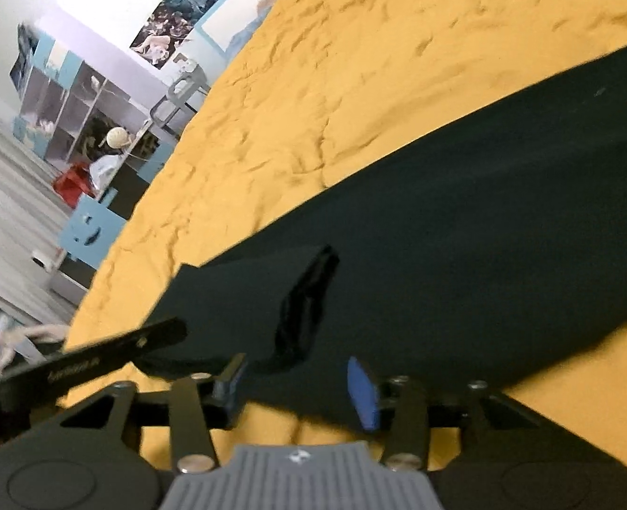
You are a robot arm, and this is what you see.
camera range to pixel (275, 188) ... 471 millimeters
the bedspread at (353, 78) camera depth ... 535 millimeters
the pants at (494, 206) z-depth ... 191 millimeters
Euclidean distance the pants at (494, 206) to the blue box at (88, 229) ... 2177 millimeters
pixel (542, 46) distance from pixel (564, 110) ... 135 millimeters
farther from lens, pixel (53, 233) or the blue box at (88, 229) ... pixel (53, 233)
